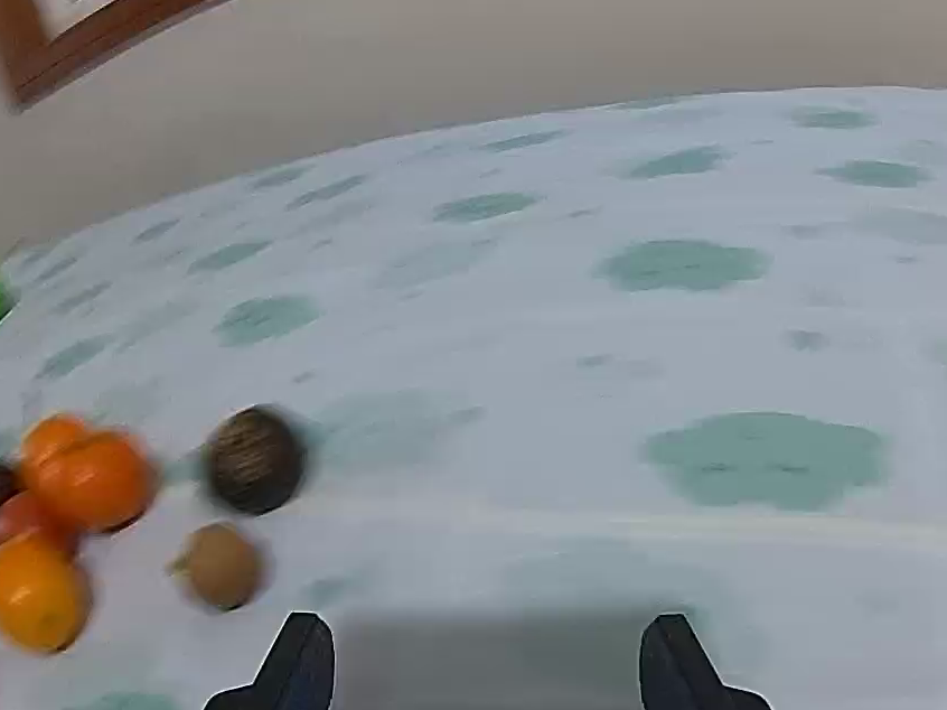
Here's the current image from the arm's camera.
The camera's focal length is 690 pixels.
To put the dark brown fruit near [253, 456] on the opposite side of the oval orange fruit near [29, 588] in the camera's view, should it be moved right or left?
left
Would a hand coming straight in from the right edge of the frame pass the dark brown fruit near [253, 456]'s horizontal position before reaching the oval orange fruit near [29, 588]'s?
yes
